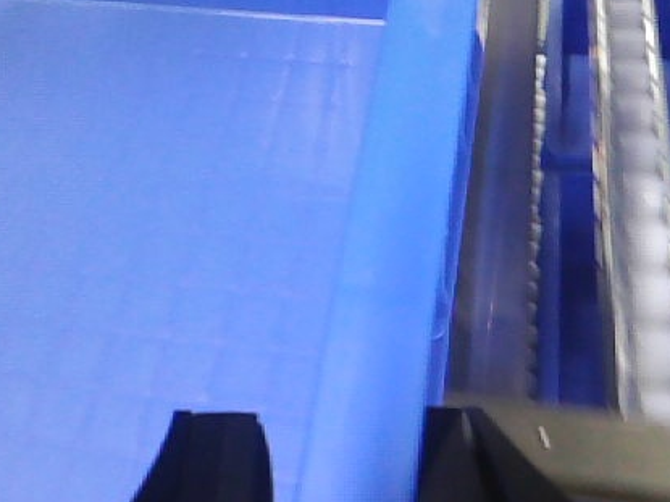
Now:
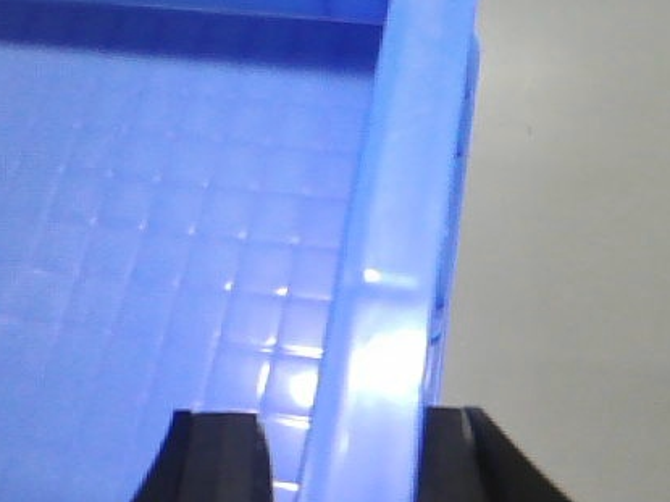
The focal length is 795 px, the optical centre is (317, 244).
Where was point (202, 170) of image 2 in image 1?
[202, 169]
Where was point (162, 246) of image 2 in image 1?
[162, 244]
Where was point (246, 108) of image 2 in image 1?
[246, 108]
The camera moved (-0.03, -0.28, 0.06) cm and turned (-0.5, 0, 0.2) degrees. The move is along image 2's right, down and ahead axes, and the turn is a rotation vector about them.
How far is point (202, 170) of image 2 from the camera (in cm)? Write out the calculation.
Same point in image 1: (202, 169)
Lens distortion: small
Without the rotation = (202, 169) rotated by (0.5, 0, -0.2) degrees = (202, 162)
Disparity in y = 162 - 170 = -8 px, too small to triangulate
Depth by eye ≈ 31.7 cm
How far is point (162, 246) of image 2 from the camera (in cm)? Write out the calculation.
Same point in image 1: (162, 244)
Lens distortion: small
Without the rotation = (162, 244) rotated by (0.5, 0, -0.2) degrees = (162, 238)
Disparity in y = 238 - 246 = -8 px, too small to triangulate
Depth by eye ≈ 30.3 cm
